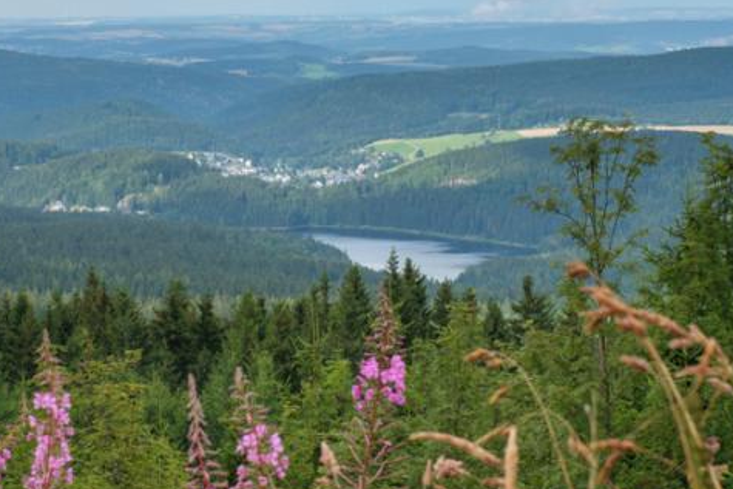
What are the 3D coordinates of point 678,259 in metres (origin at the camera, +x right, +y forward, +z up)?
(5.57, 22.73, -0.27)

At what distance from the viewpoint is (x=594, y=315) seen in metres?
1.97

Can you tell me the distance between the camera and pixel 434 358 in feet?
77.7

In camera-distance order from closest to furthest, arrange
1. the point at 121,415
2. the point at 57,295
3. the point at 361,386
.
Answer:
the point at 361,386, the point at 121,415, the point at 57,295

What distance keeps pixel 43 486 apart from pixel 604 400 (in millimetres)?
10636

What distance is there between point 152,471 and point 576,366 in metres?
8.74

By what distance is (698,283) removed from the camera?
21158 millimetres

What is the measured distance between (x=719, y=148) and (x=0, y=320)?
57069 millimetres

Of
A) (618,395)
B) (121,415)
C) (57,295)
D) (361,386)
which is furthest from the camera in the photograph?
(57,295)

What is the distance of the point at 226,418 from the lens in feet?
16.4

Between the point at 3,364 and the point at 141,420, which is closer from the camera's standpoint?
the point at 141,420

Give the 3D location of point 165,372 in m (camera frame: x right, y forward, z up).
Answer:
(-10.74, 68.01, -6.85)

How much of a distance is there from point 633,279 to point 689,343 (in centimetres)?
1923

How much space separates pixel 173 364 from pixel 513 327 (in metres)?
29.5

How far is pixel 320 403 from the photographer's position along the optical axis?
32564 mm

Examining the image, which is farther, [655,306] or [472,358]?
[655,306]

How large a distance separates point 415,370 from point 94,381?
924 cm

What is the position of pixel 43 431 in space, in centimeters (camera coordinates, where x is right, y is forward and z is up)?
(-129, 509, -75)

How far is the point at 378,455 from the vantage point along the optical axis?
15.5ft

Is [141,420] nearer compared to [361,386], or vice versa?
[361,386]

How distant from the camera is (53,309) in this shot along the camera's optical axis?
7648cm

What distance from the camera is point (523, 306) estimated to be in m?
61.9

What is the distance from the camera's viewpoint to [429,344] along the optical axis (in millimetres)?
27293
